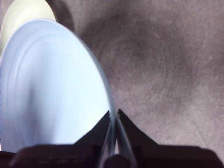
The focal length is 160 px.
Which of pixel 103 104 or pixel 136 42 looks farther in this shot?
pixel 136 42

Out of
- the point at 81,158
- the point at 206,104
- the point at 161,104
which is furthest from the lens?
the point at 161,104

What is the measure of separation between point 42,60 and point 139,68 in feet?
0.41

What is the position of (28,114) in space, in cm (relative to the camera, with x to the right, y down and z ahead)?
(-11.9, 4.3, 21.9)

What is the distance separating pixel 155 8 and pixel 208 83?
4.41 inches

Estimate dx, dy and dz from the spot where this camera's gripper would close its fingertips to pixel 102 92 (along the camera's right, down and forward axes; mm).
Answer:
(-11, -18, 10)

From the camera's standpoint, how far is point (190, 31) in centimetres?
18.5

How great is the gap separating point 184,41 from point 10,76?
22.8cm

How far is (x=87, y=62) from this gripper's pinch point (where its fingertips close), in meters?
0.06

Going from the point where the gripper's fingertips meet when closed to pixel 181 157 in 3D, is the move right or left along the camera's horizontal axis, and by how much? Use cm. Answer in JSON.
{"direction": "right", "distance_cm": 2.3}

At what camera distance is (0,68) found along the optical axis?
0.21 meters

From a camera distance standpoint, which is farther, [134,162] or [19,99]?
[19,99]

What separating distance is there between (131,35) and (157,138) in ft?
0.48

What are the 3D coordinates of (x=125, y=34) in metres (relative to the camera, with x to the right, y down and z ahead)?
(0.016, -0.070, 0.228)

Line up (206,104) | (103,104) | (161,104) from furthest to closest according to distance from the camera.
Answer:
1. (161,104)
2. (206,104)
3. (103,104)

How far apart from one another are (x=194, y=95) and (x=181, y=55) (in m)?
0.05

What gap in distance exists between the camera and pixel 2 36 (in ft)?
1.17

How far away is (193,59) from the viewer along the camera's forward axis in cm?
18.5

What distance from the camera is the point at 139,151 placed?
2.42 inches

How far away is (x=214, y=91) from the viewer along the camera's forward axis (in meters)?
0.17

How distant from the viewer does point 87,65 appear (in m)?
0.15

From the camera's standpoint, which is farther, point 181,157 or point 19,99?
point 19,99

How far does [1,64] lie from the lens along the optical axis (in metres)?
0.20

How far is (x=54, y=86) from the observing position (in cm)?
19.0

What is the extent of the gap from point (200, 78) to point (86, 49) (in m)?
0.13

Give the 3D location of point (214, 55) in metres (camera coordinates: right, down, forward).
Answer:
(0.109, -0.030, 0.174)

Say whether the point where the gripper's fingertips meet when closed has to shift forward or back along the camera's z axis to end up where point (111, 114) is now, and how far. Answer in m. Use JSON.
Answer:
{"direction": "back", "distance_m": 0.018}
